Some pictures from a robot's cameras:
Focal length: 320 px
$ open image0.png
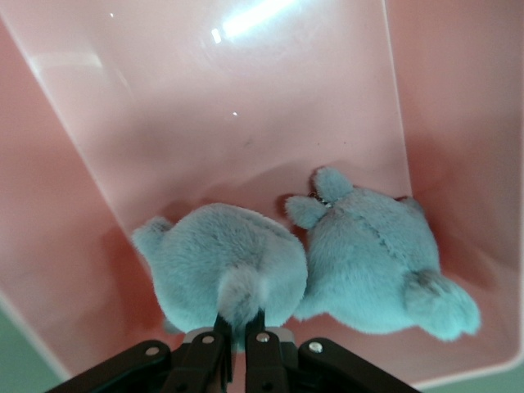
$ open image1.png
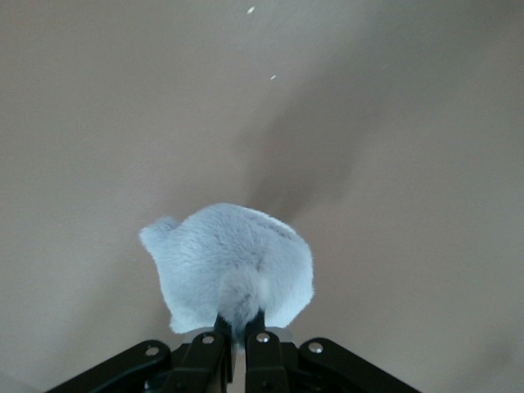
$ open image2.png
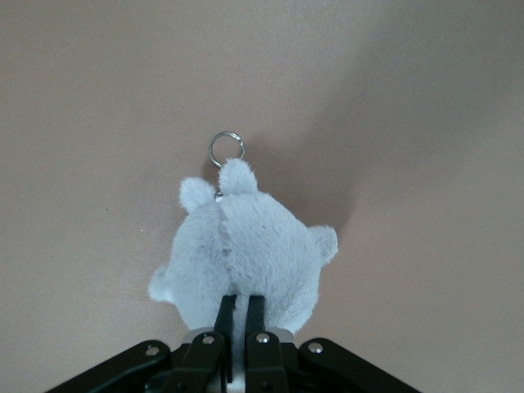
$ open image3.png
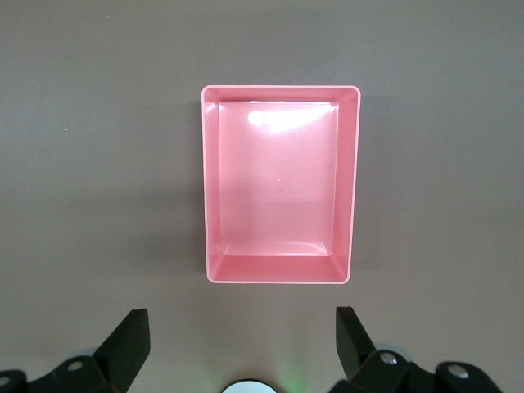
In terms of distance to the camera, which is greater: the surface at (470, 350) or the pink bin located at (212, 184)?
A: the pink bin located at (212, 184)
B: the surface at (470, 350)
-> B: the surface at (470, 350)
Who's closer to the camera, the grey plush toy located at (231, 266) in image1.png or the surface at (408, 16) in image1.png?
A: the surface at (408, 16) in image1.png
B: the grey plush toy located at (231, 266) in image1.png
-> B: the grey plush toy located at (231, 266) in image1.png
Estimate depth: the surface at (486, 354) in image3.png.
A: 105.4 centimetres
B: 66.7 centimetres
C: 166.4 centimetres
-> B: 66.7 centimetres
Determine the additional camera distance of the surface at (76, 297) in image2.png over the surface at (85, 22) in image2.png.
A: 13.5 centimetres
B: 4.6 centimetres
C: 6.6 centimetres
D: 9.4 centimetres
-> B: 4.6 centimetres
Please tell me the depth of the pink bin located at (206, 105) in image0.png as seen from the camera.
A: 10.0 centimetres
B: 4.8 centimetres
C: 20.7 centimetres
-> C: 20.7 centimetres
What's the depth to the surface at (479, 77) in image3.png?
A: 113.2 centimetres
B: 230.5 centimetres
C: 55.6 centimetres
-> C: 55.6 centimetres
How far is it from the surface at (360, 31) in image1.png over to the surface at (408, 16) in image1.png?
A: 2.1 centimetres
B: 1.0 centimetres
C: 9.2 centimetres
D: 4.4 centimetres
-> D: 4.4 centimetres
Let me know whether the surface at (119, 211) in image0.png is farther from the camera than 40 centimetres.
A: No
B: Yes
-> A: No
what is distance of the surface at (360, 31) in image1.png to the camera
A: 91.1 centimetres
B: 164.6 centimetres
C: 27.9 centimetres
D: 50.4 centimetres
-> C: 27.9 centimetres
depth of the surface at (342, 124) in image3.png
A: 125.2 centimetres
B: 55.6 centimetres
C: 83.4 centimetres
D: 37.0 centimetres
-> B: 55.6 centimetres
